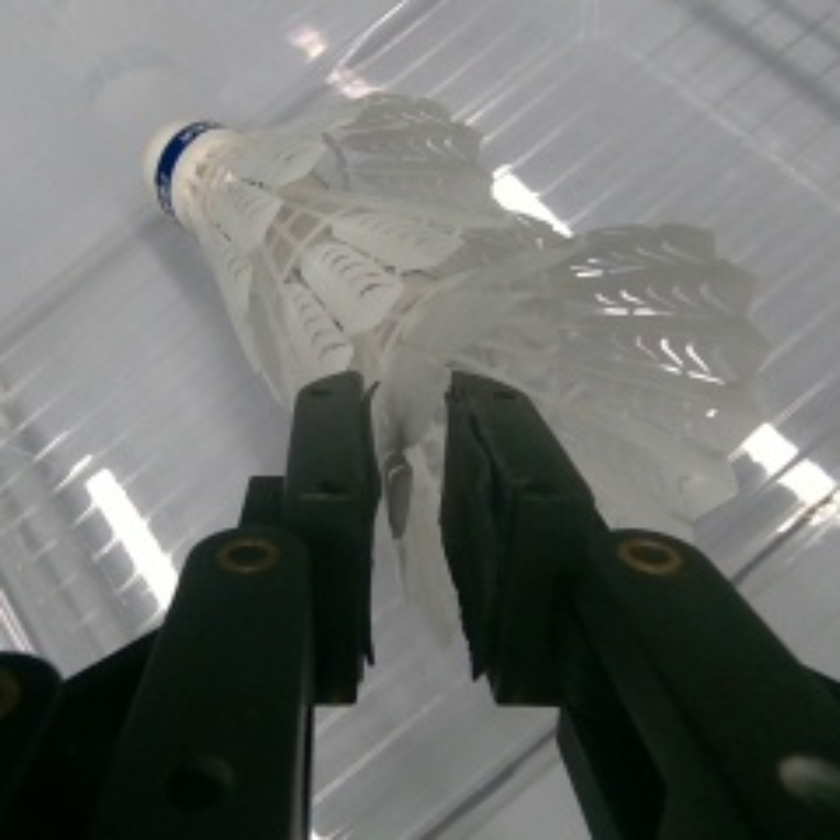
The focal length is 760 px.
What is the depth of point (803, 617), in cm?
14.5
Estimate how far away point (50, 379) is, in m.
0.200
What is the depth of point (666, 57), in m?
0.185
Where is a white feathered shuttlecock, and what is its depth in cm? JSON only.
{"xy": [390, 278], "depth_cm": 12.0}
